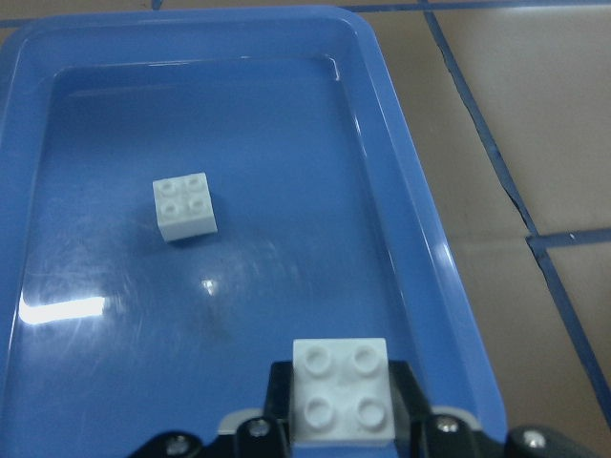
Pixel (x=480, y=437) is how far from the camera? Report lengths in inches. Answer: ~4.5 in
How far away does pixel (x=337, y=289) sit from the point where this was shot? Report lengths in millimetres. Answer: ~265 mm
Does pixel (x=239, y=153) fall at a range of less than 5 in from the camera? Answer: no
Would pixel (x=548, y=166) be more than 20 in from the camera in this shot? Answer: no
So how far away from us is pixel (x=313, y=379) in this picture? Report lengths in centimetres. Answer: ~15.1 cm
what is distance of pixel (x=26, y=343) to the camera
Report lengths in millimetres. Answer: ~238 mm
